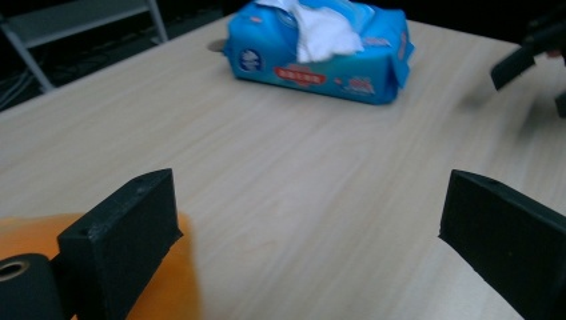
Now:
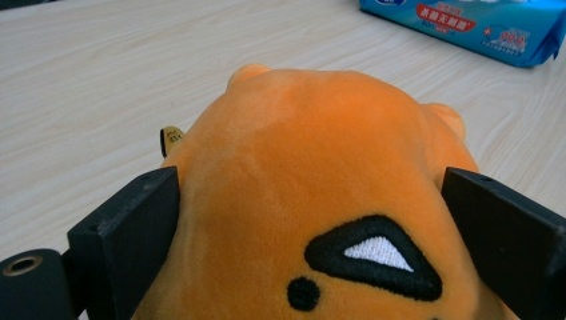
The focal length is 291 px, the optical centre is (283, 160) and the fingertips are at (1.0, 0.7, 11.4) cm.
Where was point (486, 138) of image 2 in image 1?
[332, 191]
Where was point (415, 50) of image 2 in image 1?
[287, 104]
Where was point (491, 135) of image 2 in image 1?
[337, 188]
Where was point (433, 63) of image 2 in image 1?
[300, 115]
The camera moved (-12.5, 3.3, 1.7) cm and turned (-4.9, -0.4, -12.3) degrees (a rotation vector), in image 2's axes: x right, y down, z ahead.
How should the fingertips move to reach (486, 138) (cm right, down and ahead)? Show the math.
Same point in image 1: (332, 191)
Lens distortion: small
Without the rotation = (332, 191) rotated by (4.9, 0.4, 12.3) degrees = (329, 176)
Disparity in x = 329 - 486 = -157 px
Pixels from centre = 329 - 283 = 46 px
Depth = (focal length * move right - pixels from centre * move ahead) / disparity = (291 * (-12.5) - 46 * 1.7) / (-157) = (-3637.5 - 78.2) / (-157) = -3715.7 / (-157) = 23.7 cm
Right of the camera ~ 16.8 cm
Down from the camera ~ -1.8 cm
Offset = (right, down, depth) - fingertips = (16.8, -1.8, 23.7) - (1.0, 0.7, 11.4) = (15.8, -2.5, 12.3) cm
Between the fingers? no
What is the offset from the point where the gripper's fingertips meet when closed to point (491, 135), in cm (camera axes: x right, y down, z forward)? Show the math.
Same point in image 1: (337, 188)
Lens distortion: small
Without the rotation = (337, 188) rotated by (4.9, 0.4, 12.3) degrees = (334, 174)
Disparity in x = 334 - 491 = -157 px
Pixels from centre = 334 - 283 = 51 px
Depth = (focal length * move right - pixels from centre * move ahead) / disparity = (291 * (-12.5) - 51 * 1.7) / (-157) = (-3637.5 - 86.7) / (-157) = -3724.2 / (-157) = 23.7 cm
Right of the camera ~ 17.2 cm
Down from the camera ~ -2.1 cm
Offset = (right, down, depth) - fingertips = (17.2, -2.1, 23.7) - (1.0, 0.7, 11.4) = (16.2, -2.8, 12.3) cm
Between the fingers? no
